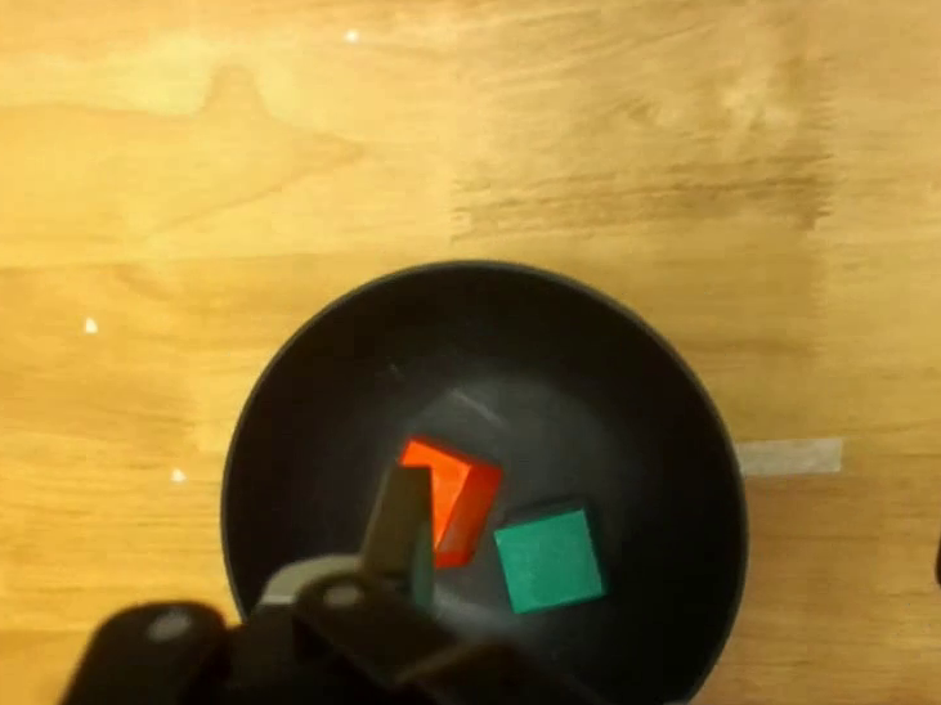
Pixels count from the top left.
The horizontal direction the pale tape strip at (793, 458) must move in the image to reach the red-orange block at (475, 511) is left.
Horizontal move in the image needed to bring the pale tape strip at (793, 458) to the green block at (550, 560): left.
